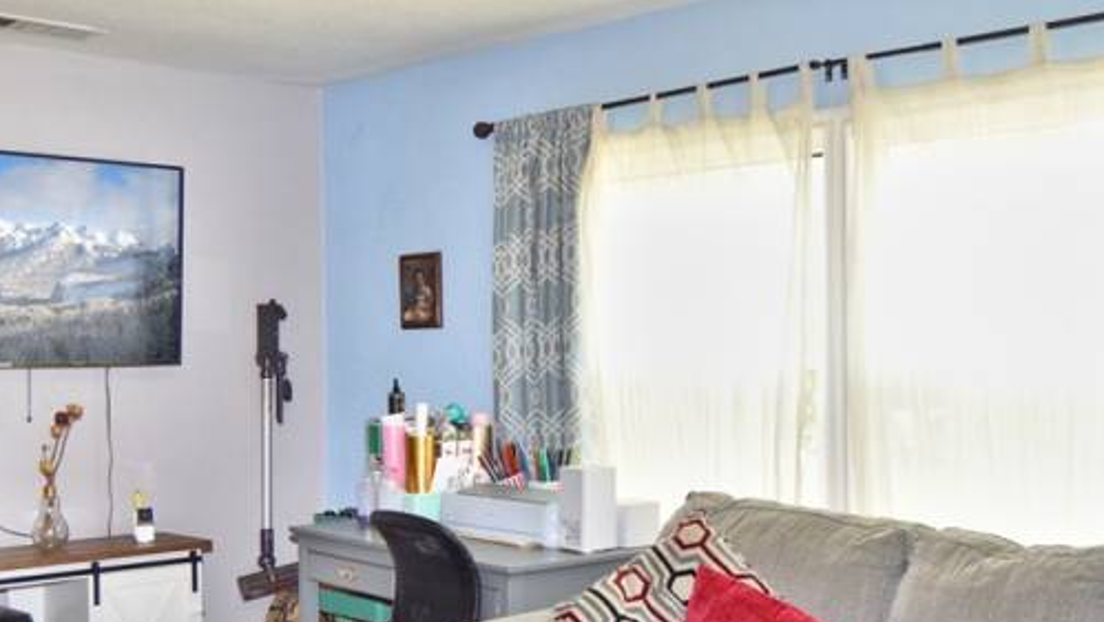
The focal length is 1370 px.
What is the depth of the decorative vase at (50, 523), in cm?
477.0
